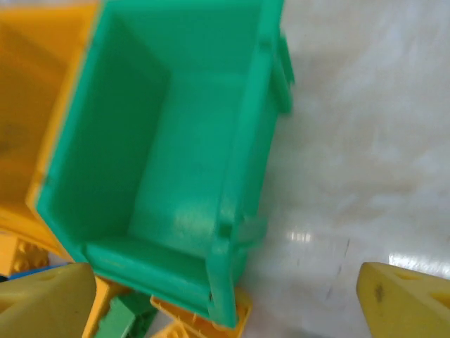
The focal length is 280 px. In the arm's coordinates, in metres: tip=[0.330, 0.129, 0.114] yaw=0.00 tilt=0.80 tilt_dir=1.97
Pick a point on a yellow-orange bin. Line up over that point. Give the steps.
Yellow-orange bin: at (44, 40)
Spot straight below the gripper: (280, 262)
Error right in the image ≈ -0.174 m
Error up in the image ≈ 0.177 m
Image right, in the arm's axes = (cos(yaw), sin(yaw)) = (cos(0.00), sin(0.00)) = (1.000, 0.000)
Image up, in the arm's axes = (-sin(yaw), cos(yaw)) = (0.000, 1.000)
Move = error right * image right + error up * image up = -0.174 * (1.000, 0.000) + 0.177 * (0.000, 1.000) = (-0.174, 0.177) m
New position = tip + move = (0.330, 0.129) + (-0.174, 0.177) = (0.156, 0.306) m
Distance to move = sqrt((-0.174)^2 + 0.177^2) = 0.248 m
Lined up already (within 0.02 m)? 0.248 >= 0.02, so no
